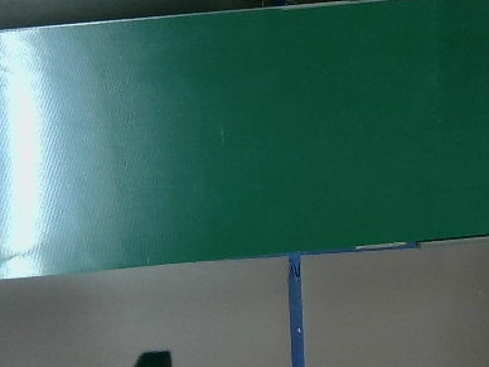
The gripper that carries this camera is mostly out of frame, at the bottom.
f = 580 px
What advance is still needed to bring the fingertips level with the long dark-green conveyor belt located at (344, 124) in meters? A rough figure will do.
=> The along-axis distance from the fingertips to the long dark-green conveyor belt located at (344, 124) works out to 0.20 m.
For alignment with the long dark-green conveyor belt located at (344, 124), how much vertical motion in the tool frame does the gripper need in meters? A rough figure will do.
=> The up/down move of the end effector in its own frame that lines it up with the long dark-green conveyor belt located at (344, 124) is 0.06 m up.
